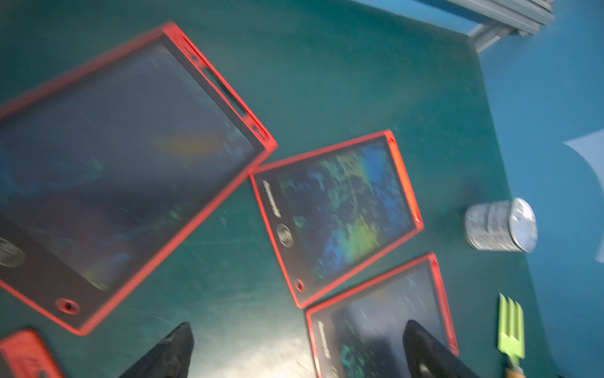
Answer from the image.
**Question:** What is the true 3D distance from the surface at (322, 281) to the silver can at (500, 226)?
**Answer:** My estimate is 0.28 metres.

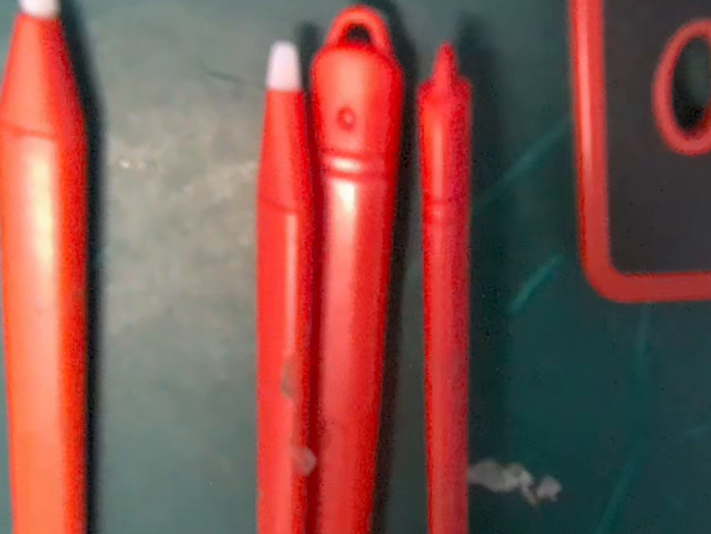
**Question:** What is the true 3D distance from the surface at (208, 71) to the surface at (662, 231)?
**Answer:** My estimate is 0.05 metres.

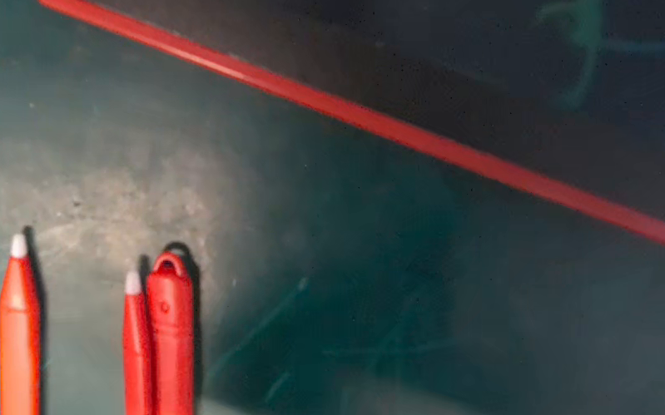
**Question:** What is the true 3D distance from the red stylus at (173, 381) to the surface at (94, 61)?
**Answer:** My estimate is 0.06 metres.

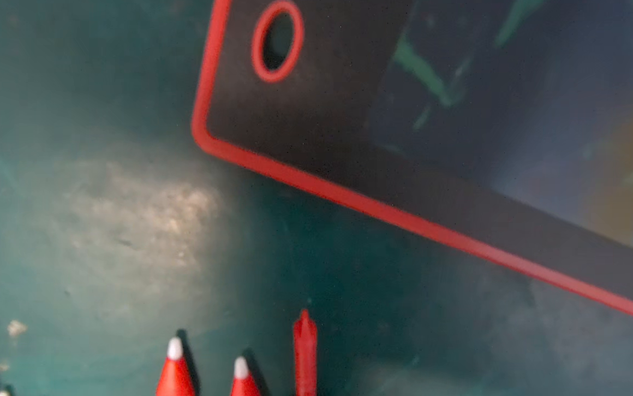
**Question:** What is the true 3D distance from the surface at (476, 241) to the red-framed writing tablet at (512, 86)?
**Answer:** My estimate is 0.03 metres.

